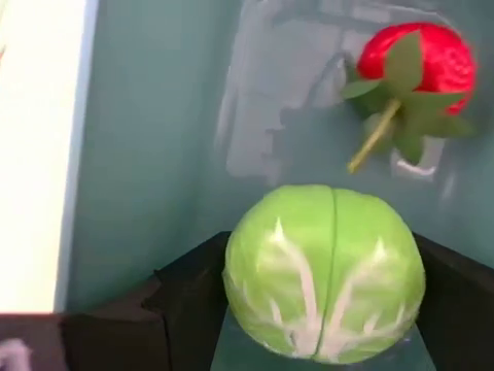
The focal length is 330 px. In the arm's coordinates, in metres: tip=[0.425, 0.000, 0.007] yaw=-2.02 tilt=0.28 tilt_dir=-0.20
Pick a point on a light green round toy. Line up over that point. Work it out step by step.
Light green round toy: pixel (323, 270)
Going straight down, the gripper lands at: (313, 244)
Offset right in the picture: about 0.000 m
Offset up in the picture: about 0.004 m
Picture right, in the arm's axes = (cos(yaw), sin(yaw)) = (cos(-2.02), sin(-2.02)) = (-0.434, -0.901)
Picture up, in the arm's axes = (-sin(yaw), cos(yaw)) = (0.901, -0.434)
Move = offset right * picture right + offset up * picture up = 0.000 * (-0.434, -0.901) + 0.004 * (0.901, -0.434) = (0.004, -0.002) m
Goal = tip + move = (0.425, 0.000) + (0.004, -0.002) = (0.429, -0.002) m
Distance to move = sqrt(0.004^2 + (-0.002)^2) = 0.004 m
Lined up to begin with (within 0.02 m)? 0.004 < 0.02, so yes
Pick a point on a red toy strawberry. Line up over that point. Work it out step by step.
Red toy strawberry: pixel (419, 63)
Going straight down, the gripper lands at: (313, 244)
Offset right in the picture: about 0.030 m
Offset up in the picture: about 0.057 m
Picture right, in the arm's axes = (cos(yaw), sin(yaw)) = (cos(-2.02), sin(-2.02)) = (-0.434, -0.901)
Picture up, in the arm's axes = (-sin(yaw), cos(yaw)) = (0.901, -0.434)
Move = offset right * picture right + offset up * picture up = 0.030 * (-0.434, -0.901) + 0.057 * (0.901, -0.434) = (0.038, -0.052) m
Goal = tip + move = (0.425, 0.000) + (0.038, -0.052) = (0.463, -0.052) m
Distance to move = sqrt(0.038^2 + (-0.052)^2) = 0.064 m
Lined up to begin with (within 0.02 m)? 0.064 >= 0.02, so no
